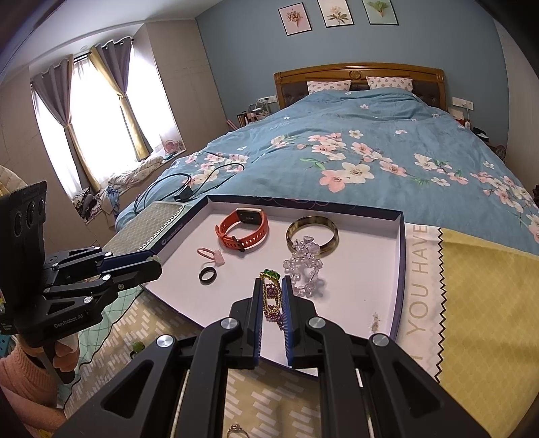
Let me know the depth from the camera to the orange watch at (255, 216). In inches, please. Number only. 11
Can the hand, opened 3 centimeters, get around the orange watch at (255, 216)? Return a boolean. False
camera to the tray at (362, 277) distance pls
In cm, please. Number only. 19
